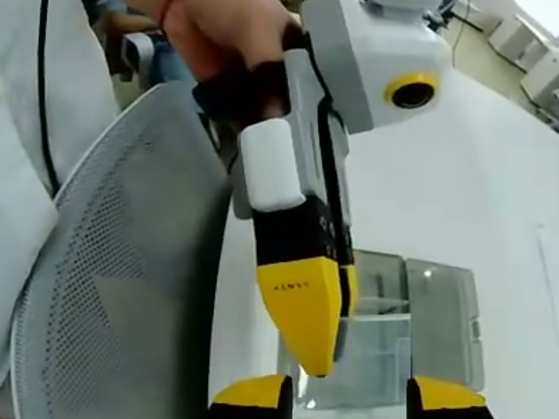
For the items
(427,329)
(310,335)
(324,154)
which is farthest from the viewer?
(427,329)

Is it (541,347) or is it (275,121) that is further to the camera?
(541,347)

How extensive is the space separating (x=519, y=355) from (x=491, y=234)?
211mm

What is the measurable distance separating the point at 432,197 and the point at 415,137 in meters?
0.127

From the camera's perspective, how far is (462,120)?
1.824 ft

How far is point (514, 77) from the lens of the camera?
9.589 ft

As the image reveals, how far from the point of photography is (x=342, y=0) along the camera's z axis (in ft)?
0.373

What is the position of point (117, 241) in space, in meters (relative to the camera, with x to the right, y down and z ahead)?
(-0.137, 0.022, 0.225)

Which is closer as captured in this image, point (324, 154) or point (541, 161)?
point (324, 154)

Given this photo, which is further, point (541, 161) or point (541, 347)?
point (541, 161)

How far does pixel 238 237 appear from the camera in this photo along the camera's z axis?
337 millimetres

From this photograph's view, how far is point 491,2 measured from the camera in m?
3.014

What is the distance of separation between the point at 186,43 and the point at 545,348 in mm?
610

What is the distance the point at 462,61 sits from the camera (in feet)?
8.360

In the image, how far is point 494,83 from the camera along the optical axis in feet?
8.299

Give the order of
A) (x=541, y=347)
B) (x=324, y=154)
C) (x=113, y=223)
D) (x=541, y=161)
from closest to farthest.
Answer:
(x=324, y=154), (x=113, y=223), (x=541, y=347), (x=541, y=161)

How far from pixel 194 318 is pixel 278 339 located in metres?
0.093

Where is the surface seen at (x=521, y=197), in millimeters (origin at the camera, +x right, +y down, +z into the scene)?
(494, -41, 480)

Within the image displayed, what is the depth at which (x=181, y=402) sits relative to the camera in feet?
0.778

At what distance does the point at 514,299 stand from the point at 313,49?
1.556ft

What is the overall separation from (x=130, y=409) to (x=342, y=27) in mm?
281

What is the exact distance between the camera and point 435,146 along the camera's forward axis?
0.485 m

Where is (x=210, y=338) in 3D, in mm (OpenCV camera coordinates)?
(-80, 134, 299)
